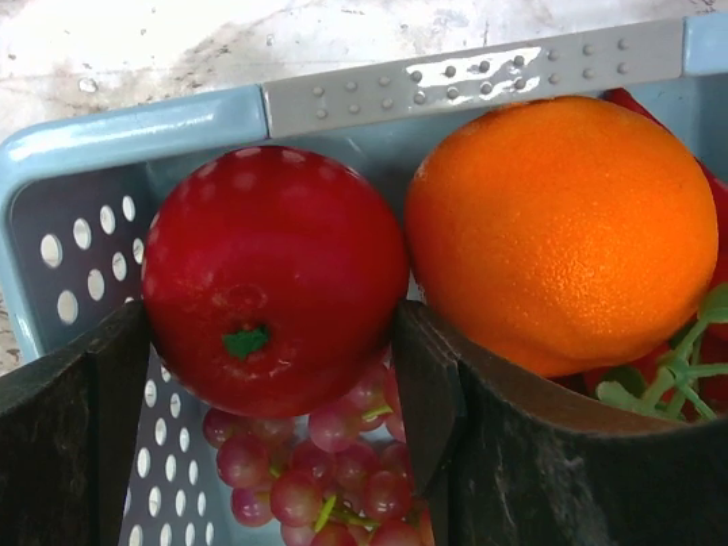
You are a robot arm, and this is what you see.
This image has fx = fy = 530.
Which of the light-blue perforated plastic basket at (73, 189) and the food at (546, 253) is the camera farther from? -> the light-blue perforated plastic basket
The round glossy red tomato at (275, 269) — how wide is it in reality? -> 6.5 cm
